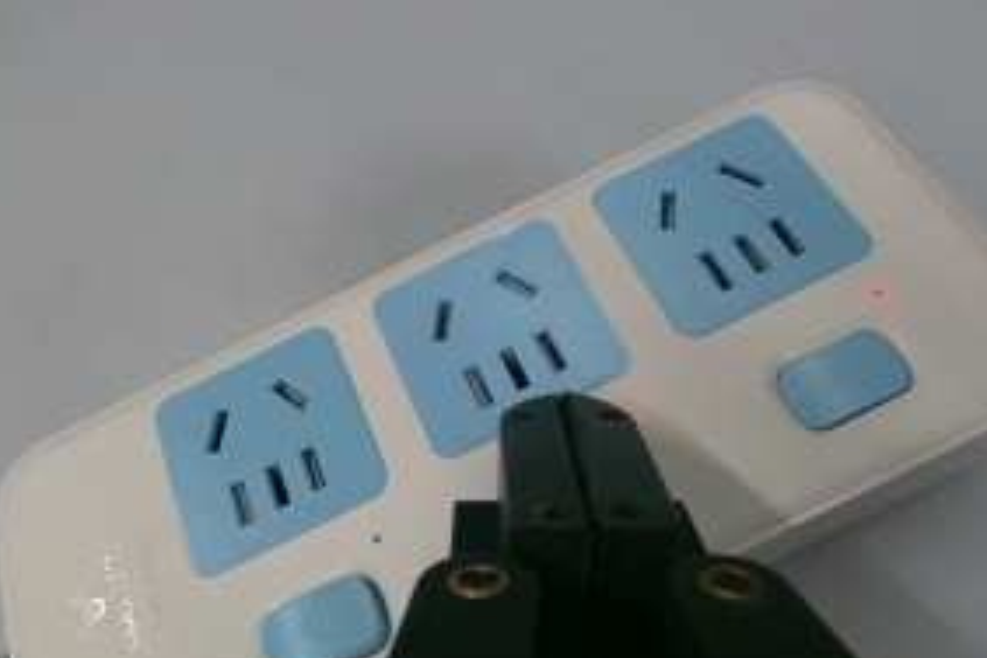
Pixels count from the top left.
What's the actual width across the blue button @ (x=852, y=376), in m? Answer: Approximately 0.011 metres.
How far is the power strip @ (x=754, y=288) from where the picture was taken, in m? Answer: Approximately 0.120 metres.
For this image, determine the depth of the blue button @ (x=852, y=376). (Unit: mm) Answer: Approximately 112 millimetres.
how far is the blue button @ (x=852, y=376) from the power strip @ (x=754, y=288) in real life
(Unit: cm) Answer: Approximately 2.0 centimetres.
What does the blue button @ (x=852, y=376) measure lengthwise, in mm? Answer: Approximately 18 millimetres.
